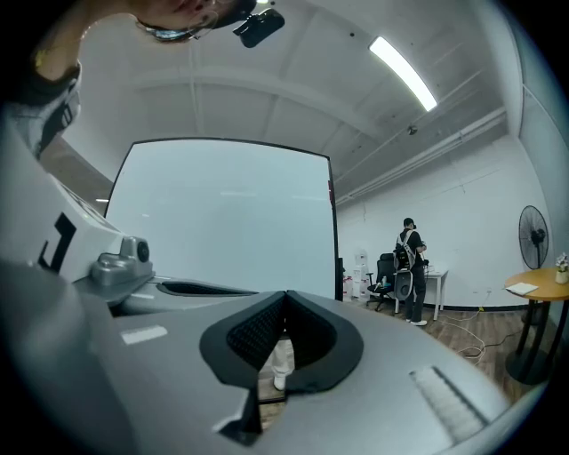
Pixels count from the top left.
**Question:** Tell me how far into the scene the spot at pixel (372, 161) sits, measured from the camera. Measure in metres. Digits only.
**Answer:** 2.92

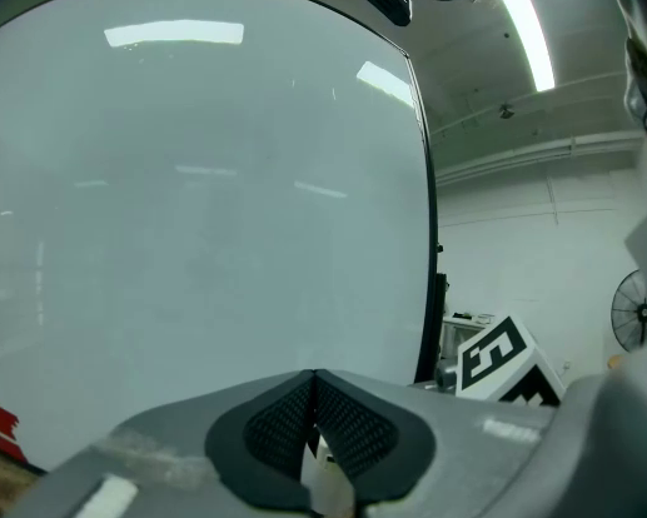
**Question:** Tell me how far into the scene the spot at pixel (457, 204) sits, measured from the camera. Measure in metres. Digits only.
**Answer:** 2.60

